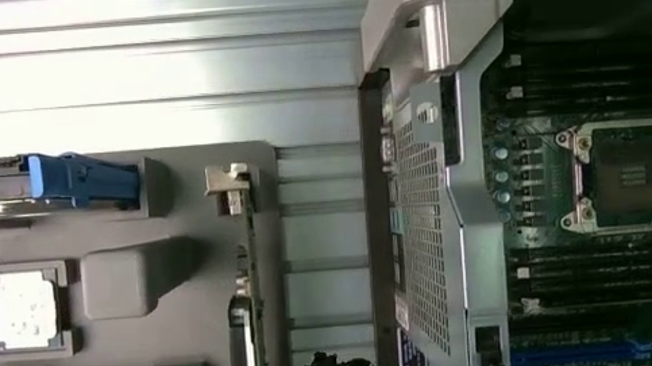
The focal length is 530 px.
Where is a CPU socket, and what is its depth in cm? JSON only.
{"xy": [635, 165], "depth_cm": 35.4}
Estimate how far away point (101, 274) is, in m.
0.225
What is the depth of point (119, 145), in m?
0.368
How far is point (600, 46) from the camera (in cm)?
34.9
